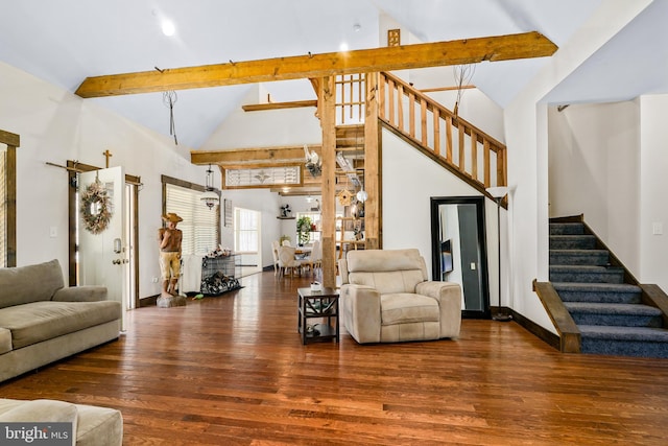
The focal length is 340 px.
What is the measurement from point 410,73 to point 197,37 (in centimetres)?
369

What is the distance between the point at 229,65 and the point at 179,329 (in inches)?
123

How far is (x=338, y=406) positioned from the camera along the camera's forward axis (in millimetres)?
2217

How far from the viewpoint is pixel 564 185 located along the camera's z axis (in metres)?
5.25

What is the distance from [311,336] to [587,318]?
9.54ft

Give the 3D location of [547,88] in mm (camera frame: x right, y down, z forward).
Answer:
(2197, -1386, 3514)

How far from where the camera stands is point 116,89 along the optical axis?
13.5ft

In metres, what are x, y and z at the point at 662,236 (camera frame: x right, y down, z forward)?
(3.48, 0.14, 3.62)

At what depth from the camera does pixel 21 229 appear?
3.62 metres

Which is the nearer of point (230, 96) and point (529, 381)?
point (529, 381)

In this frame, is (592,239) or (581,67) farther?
(592,239)

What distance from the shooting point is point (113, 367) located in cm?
292

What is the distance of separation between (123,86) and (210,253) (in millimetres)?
3731

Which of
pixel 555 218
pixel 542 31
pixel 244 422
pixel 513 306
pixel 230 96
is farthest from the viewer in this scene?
pixel 230 96

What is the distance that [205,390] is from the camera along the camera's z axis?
8.11 ft

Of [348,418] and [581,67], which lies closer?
[348,418]

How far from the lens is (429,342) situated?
3547 mm

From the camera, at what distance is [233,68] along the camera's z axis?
3.81 m

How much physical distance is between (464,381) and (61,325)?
342 centimetres

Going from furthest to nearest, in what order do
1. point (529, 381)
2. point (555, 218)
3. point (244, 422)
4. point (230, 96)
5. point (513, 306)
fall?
1. point (230, 96)
2. point (555, 218)
3. point (513, 306)
4. point (529, 381)
5. point (244, 422)

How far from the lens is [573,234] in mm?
4973

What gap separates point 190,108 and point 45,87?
2.24 meters

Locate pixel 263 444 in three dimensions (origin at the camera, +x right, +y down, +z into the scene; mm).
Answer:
(-380, 1193, 1840)
